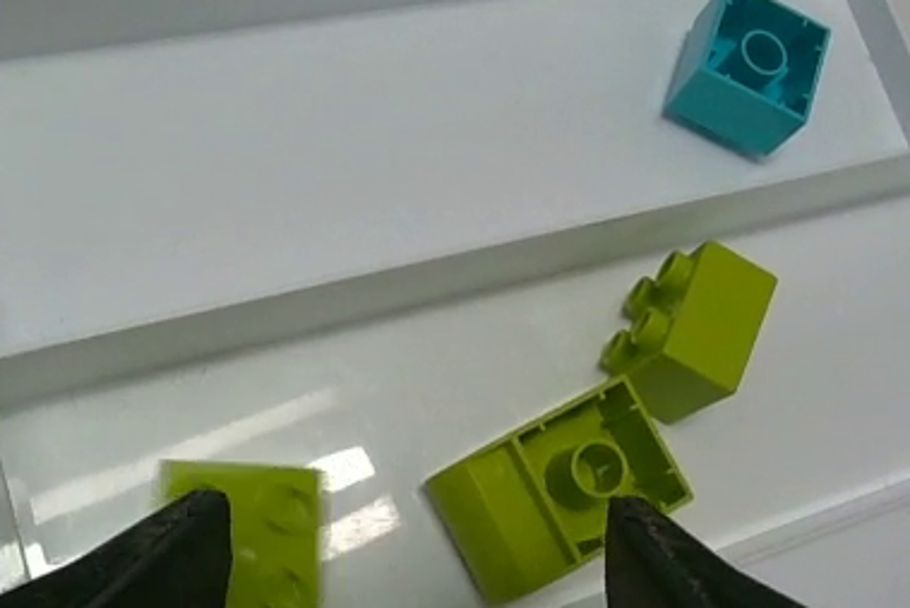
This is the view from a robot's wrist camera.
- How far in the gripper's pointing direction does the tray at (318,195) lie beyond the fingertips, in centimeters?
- 10.1 cm
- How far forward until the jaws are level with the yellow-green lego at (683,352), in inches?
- 2.3 in
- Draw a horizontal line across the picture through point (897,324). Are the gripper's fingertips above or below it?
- below
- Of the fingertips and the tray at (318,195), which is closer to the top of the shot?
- the tray at (318,195)
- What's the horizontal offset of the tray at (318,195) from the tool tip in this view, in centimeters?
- 2.6 cm left
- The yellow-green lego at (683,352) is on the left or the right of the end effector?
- right
